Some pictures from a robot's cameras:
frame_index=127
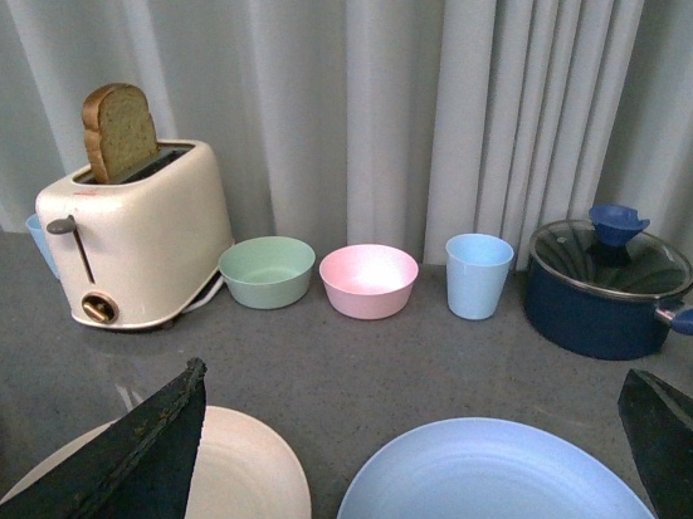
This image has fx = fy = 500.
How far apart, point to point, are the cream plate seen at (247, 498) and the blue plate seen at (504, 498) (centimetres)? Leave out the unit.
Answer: 19.4
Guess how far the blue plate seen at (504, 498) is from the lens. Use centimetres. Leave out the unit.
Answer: 37.1
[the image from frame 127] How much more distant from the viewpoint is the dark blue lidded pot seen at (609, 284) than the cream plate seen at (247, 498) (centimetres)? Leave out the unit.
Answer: 10.7
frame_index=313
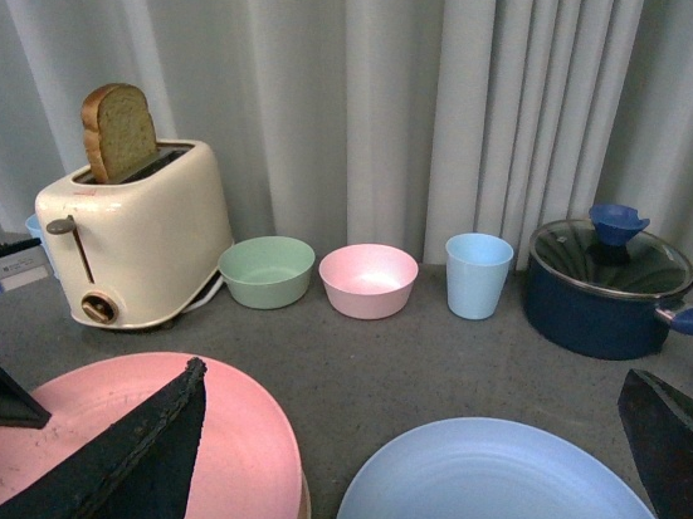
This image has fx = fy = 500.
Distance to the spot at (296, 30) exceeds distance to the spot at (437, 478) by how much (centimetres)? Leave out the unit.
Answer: 19.1
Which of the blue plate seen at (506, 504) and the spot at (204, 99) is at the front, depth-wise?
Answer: blue plate seen at (506, 504)
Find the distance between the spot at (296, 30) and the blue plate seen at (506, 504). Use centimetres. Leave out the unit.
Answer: 52.0
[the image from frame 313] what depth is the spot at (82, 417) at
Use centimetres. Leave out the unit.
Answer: 38.6
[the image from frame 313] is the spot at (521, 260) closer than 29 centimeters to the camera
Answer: nope
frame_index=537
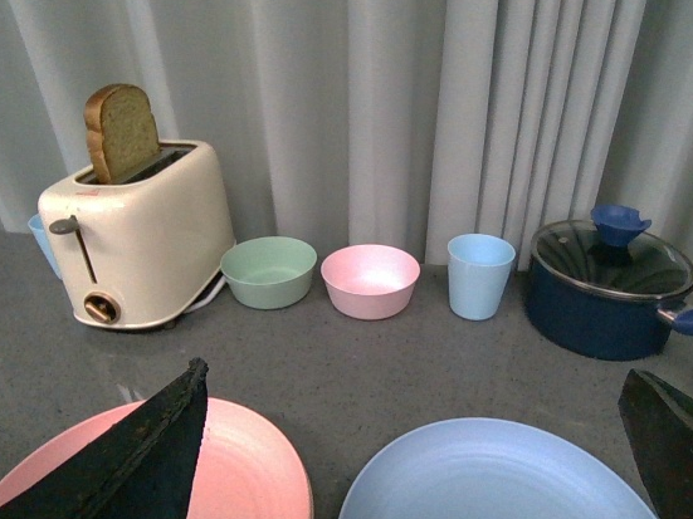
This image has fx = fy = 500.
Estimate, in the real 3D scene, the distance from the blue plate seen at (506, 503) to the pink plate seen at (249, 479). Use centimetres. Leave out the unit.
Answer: 19.5
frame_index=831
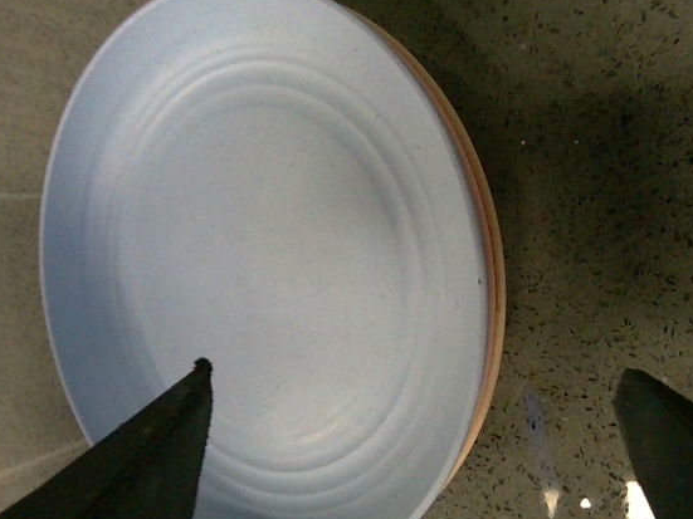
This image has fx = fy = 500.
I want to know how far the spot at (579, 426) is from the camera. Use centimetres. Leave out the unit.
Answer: 16.2
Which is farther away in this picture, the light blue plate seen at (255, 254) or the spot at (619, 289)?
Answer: light blue plate seen at (255, 254)
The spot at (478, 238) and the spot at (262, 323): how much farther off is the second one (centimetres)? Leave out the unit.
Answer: 7.1
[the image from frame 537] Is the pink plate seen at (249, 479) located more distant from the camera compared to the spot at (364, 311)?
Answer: nope
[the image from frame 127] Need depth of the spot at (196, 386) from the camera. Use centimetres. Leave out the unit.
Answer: 9.5
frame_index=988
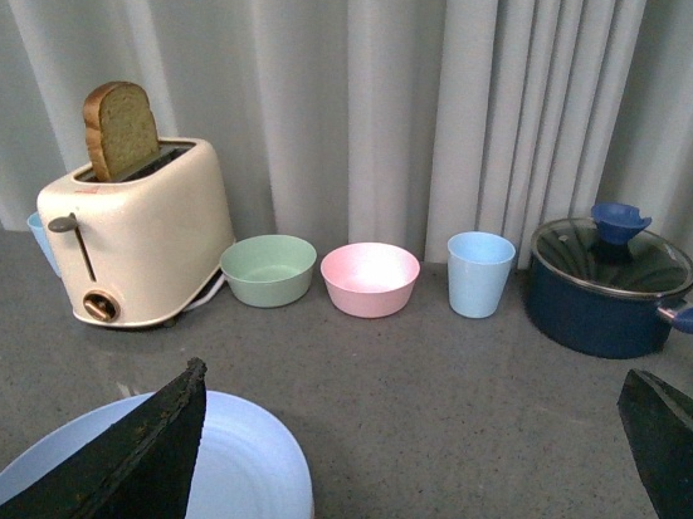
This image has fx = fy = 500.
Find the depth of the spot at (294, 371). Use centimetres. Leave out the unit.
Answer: 50.3
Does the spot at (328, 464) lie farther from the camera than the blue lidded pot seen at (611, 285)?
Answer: nope
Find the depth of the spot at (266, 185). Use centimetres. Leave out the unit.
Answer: 70.4
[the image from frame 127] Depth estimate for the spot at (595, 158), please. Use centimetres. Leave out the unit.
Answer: 57.5
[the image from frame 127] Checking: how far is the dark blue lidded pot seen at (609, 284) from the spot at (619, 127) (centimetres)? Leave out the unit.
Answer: 21.8
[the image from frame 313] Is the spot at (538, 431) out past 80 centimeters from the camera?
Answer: nope
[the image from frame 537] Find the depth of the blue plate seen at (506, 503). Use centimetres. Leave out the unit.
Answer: 36.7
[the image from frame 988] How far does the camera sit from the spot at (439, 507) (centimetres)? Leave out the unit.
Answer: 36.3
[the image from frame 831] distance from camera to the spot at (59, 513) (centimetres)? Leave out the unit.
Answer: 6.3
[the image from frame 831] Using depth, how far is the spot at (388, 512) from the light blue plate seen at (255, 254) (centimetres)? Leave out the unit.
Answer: 10.7
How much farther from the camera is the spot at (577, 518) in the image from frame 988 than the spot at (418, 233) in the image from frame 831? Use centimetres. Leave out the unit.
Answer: 18.4
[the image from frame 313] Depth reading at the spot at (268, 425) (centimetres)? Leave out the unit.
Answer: 38.3
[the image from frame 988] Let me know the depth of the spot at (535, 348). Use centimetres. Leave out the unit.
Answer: 52.4
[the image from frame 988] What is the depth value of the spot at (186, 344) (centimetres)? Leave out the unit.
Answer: 54.1
